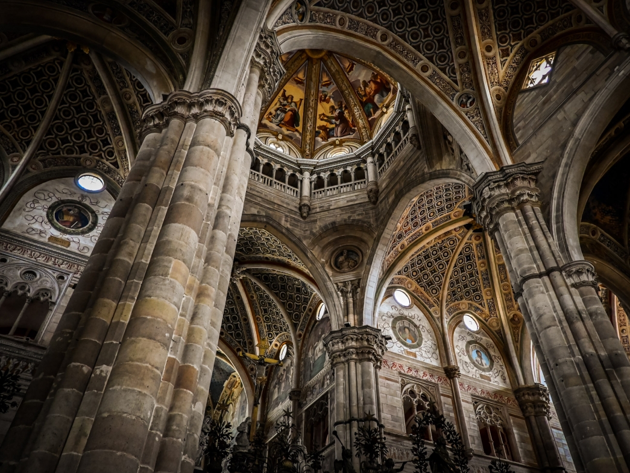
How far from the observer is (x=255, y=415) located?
1827 centimetres

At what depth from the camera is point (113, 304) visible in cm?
479

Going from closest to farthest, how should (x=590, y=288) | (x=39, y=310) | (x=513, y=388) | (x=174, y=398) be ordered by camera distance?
(x=174, y=398) → (x=590, y=288) → (x=39, y=310) → (x=513, y=388)

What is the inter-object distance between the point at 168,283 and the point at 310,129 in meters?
15.5

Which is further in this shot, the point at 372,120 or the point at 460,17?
the point at 372,120

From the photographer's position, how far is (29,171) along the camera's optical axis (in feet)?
41.9

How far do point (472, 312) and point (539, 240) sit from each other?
9.94m

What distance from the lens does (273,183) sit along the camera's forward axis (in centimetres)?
1685

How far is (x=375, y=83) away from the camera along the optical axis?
726 inches

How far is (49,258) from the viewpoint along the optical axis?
38.6 feet

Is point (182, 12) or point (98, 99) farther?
point (98, 99)

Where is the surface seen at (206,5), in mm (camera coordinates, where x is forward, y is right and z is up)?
(9062, -2081, 4441)

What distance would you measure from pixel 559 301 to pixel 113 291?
6927mm

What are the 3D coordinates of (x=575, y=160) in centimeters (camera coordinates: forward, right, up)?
(946, 532, 154)

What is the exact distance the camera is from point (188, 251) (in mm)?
5255

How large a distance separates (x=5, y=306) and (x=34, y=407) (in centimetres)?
783

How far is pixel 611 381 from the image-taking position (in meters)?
6.89

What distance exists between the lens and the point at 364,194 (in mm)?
16583

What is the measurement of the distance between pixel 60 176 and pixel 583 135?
13169 millimetres

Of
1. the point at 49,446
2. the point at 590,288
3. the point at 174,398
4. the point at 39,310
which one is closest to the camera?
the point at 49,446

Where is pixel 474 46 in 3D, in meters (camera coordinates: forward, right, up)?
(11.91, 4.09, 4.85)

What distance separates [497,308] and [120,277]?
621 inches

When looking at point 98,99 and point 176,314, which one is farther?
point 98,99
